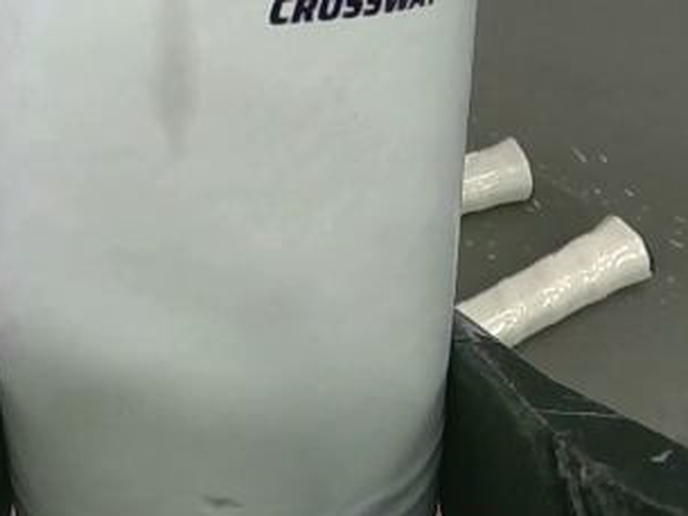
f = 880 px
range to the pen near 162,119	Pen not visible
